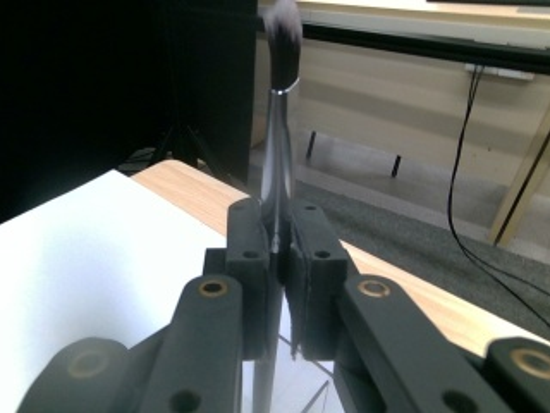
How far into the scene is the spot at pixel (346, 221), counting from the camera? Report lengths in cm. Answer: Around 154.6 cm.
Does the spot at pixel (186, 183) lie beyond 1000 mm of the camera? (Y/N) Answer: N.
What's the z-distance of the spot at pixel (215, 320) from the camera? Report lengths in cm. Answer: Around 6.0 cm.
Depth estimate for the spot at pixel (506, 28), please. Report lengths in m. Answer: Around 0.999 m.
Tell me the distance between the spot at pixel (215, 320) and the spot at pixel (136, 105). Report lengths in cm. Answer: Around 106.9 cm.
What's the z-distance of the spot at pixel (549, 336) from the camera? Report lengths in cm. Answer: Around 115.0 cm.
